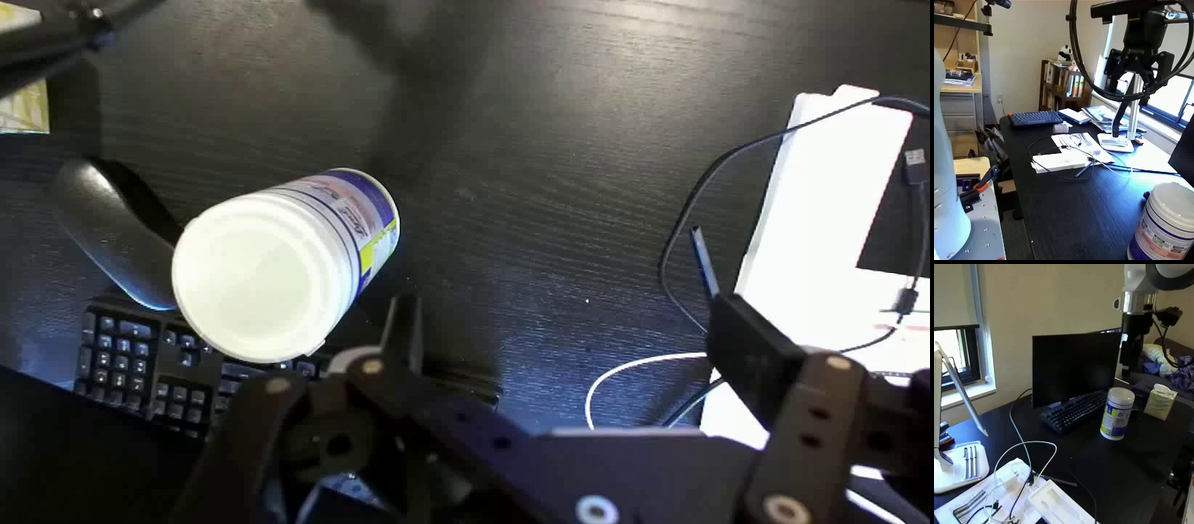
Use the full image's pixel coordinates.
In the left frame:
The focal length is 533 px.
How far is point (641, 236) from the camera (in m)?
0.52
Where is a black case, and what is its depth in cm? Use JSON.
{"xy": [113, 233], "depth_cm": 50.2}
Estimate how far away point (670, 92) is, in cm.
48.7
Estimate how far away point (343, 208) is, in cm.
38.3
